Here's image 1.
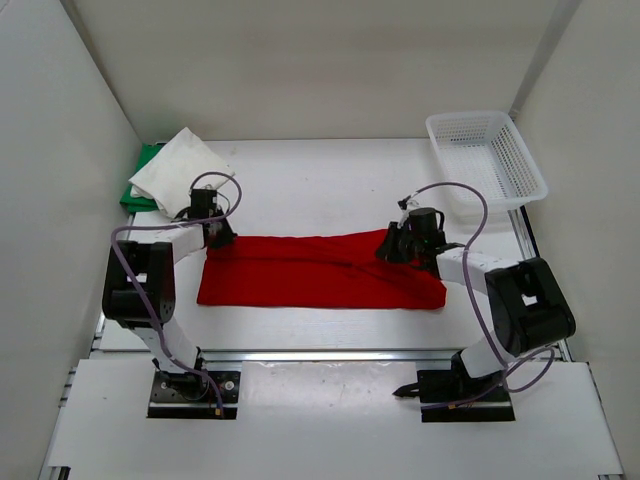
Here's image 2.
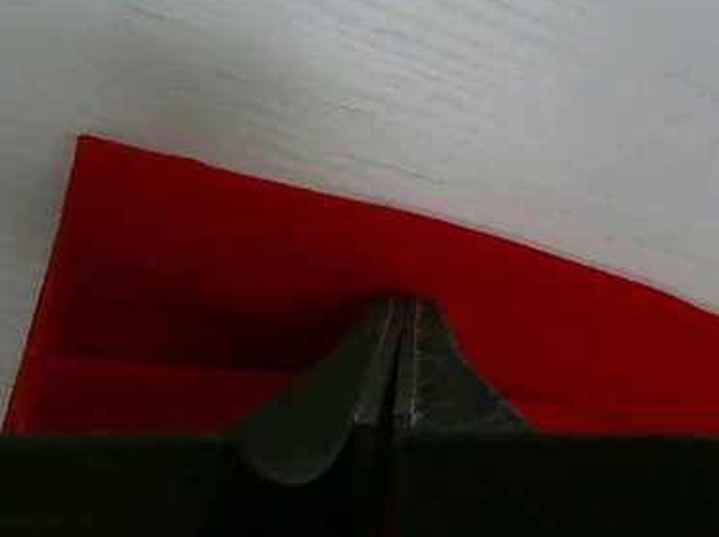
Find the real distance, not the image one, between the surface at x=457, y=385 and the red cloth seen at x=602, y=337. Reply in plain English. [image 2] About 3.2 in apart.
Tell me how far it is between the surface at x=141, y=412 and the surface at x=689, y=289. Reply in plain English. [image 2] My estimate is 4.9 in.
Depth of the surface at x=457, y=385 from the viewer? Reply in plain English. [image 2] Close to 3.7 in.
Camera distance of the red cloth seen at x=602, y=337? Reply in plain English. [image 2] That's 6.5 in.
